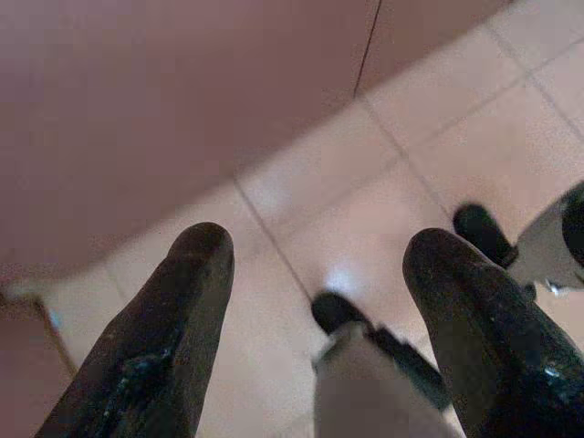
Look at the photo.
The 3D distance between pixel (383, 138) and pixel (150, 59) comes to 474 mm.
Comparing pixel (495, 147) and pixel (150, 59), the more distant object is pixel (495, 147).
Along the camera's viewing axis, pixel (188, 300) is 67 mm out.
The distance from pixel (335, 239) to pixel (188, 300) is 596 mm.
